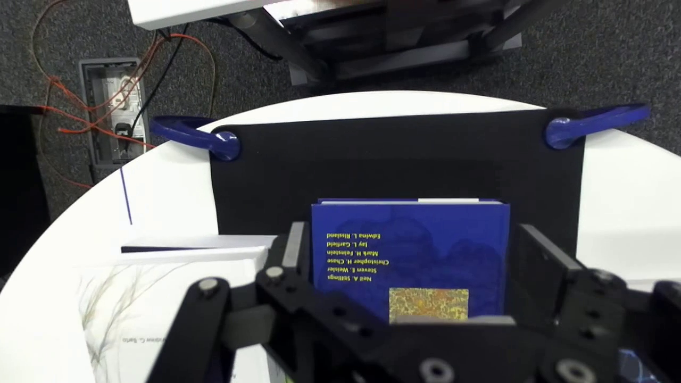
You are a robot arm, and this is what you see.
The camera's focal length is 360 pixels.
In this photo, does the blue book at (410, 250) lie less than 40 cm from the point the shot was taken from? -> Yep.
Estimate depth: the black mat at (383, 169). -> 36.9 cm.
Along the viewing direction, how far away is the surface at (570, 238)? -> 36.1 cm.
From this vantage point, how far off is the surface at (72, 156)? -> 122.0 cm.
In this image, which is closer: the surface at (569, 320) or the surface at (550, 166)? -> The surface at (569, 320).
